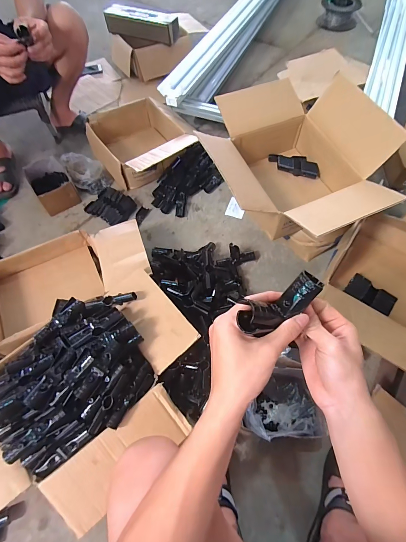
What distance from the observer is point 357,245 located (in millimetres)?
905

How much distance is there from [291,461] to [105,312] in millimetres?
581

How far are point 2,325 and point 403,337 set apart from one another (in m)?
1.06

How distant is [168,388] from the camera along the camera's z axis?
0.67 meters

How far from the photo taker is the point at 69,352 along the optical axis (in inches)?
24.92

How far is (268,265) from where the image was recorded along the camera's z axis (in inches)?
38.19

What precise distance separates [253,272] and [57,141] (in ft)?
3.45

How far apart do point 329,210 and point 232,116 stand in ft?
1.36

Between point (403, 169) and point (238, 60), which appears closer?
point (403, 169)

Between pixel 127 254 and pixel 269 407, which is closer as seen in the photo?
pixel 269 407

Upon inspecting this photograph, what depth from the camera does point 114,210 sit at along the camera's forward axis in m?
1.09

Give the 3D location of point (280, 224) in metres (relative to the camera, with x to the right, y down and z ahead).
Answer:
(0.216, -0.128, 0.796)

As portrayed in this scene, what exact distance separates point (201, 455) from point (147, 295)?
20.31 inches

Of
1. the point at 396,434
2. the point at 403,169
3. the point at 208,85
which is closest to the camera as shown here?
the point at 396,434

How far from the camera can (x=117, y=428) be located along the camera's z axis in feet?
2.00

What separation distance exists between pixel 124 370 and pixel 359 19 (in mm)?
2317

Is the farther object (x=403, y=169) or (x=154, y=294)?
(x=403, y=169)

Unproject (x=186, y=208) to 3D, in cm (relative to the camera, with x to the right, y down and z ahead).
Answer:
(-6.3, -23.6, 110.3)

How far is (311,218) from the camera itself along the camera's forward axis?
69.7 cm

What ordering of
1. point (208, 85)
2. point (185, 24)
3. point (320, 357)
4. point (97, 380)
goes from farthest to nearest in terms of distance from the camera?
point (185, 24)
point (208, 85)
point (97, 380)
point (320, 357)

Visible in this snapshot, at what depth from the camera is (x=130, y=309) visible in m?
0.74

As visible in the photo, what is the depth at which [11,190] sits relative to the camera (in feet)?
3.85

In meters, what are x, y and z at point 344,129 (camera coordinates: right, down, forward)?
(0.401, -0.397, 0.810)
